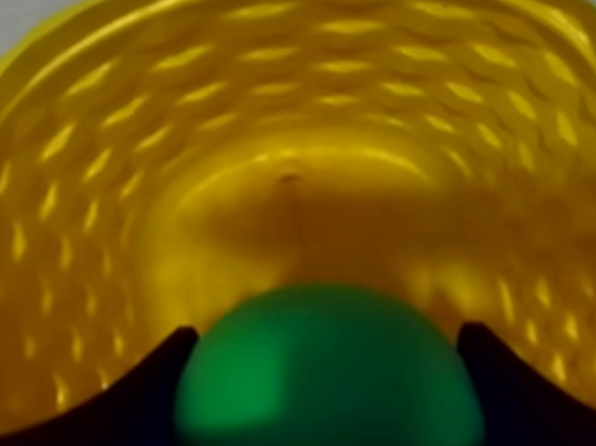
Q: how far is it the point at column 586, row 312 to the point at column 168, row 11
Use inches. No need to be exact. Answer in a sentence.
A: A string stretched from the point at column 586, row 312 to the point at column 168, row 11 would measure 6 inches.
Q: Could you tell me how far apart the point at column 293, row 82 and the point at column 338, row 206 really are? Use inches. No need to be exact. Answer in a sentence.
A: The distance from the point at column 293, row 82 to the point at column 338, row 206 is 2 inches.
Q: Compare the point at column 253, row 35 with the point at column 338, row 206: which one is closer to the camera? Answer in a sentence.
A: From the camera's viewpoint, the closer of the point at column 253, row 35 and the point at column 338, row 206 is the point at column 253, row 35.
Q: Distance of the point at column 586, row 312 from the lens? Use inches. No need to be exact. Answer in a sentence.
A: The depth of the point at column 586, row 312 is 6 inches.
Q: How far is the yellow basket at pixel column 285, row 113 from where the picture was taken? Use inches. No need to be exact. Answer in a sentence.
A: The photo places the yellow basket at pixel column 285, row 113 at a depth of 8 inches.
Q: What distance separates the point at column 168, row 11 from the camera? Use inches. No need to be exact. Answer in a sentence.
A: The range from the camera to the point at column 168, row 11 is 5 inches.
Q: What depth does the camera see the point at column 257, row 140 at? Use inches. No need to be exact. Answer in a sentence.
A: Seen from the camera, the point at column 257, row 140 lies at a depth of 8 inches.
